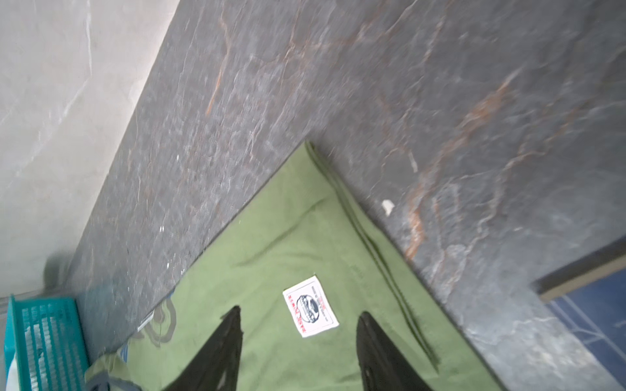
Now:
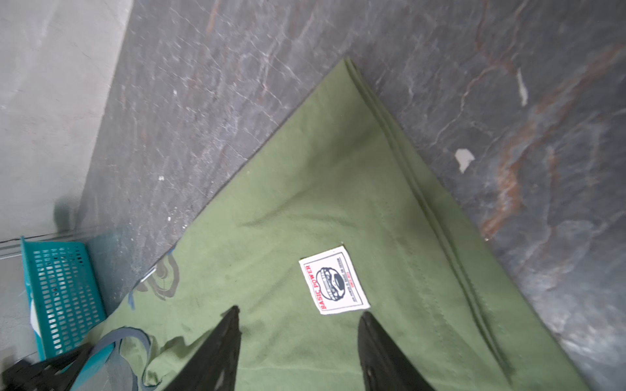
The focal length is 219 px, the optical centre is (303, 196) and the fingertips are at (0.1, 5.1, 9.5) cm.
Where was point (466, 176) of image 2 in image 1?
[391, 218]
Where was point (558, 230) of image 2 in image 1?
[448, 252]
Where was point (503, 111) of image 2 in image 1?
[405, 175]
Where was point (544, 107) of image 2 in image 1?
[426, 173]
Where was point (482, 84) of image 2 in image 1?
[391, 159]
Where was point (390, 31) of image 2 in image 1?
[334, 123]
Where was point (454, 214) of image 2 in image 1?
[386, 245]
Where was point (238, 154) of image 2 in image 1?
[232, 206]
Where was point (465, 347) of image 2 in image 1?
[405, 346]
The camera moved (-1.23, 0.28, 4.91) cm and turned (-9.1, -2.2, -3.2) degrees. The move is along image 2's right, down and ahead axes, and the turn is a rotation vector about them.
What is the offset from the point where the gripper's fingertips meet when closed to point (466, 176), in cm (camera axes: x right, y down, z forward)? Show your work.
Match in image 1: (391, 218)
Lens distortion: small
With the camera's turn undone = (391, 218) rotated by (9.1, 2.2, 3.2) degrees = (400, 188)
Parallax in x = 400 − 466 = -66 px
Pixels from centre = 400 − 303 = 97 px
Depth = (focal length × move right − pixels from centre × move ahead) / parallax = (219 × (-1.23) − 97 × 4.91) / (-66) = (-269.37 − 476.27) / (-66) = -745.64 / (-66) = 11.3 cm
Right of the camera = (x − centre x) × depth / focal length = (466 − 303) × 11.3 / 219 = 8.4 cm
Down from the camera = (y − centre y) × depth / focal length = (176 − 196) × 11.3 / 219 = -1.0 cm
Offset = (right, down, depth) − fingertips = (8.4, -1.0, 11.3) − (0.1, 5.1, 9.5) = (8.3, -6.1, 1.8) cm
If I closed now, would that point be between the fingertips? no
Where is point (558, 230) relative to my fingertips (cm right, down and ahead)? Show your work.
Match in image 1: (448, 252)
Lens distortion: small
With the camera's turn undone = (448, 252) rotated by (9.1, 2.2, 3.2) degrees = (453, 225)
Parallax in x = 453 − 558 = -105 px
Pixels from centre = 453 − 303 = 150 px
Depth = (focal length × move right − pixels from centre × move ahead) / parallax = (219 × (-1.23) − 150 × 4.91) / (-105) = (-269.37 − 736.5) / (-105) = -1005.87 / (-105) = 9.6 cm
Right of the camera = (x − centre x) × depth / focal length = (558 − 303) × 9.6 / 219 = 11.2 cm
Down from the camera = (y − centre y) × depth / focal length = (230 − 196) × 9.6 / 219 = 1.5 cm
Offset = (right, down, depth) − fingertips = (11.2, 1.5, 9.6) − (0.1, 5.1, 9.5) = (11.1, -3.6, 0.1) cm
If I closed now, would that point be between the fingertips? no
